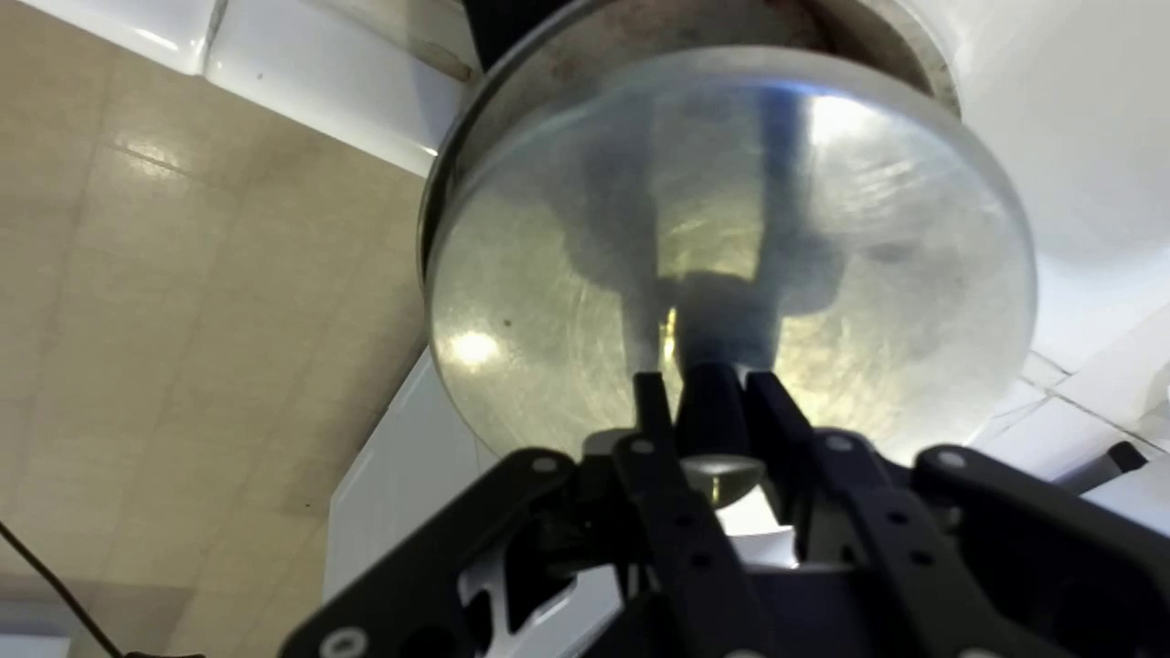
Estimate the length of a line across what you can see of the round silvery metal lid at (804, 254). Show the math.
Real size ≈ 13.4 cm
Endpoints: (435, 246), (1032, 259)
Size in pixels = √((1032 − 435)² + (259 − 246)²) = 597 px
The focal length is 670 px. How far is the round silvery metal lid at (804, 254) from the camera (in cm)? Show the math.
Distance = focal length × real size / size in pixels = 670 × 13.4 / 597 = 15.0 cm
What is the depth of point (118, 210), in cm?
112.0
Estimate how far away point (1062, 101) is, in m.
0.27
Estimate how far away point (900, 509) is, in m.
0.10
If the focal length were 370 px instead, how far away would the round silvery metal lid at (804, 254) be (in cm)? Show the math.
Distance = focal length × real size / size in pixels = 370 × 13.4 / 597 = 8.3 cm
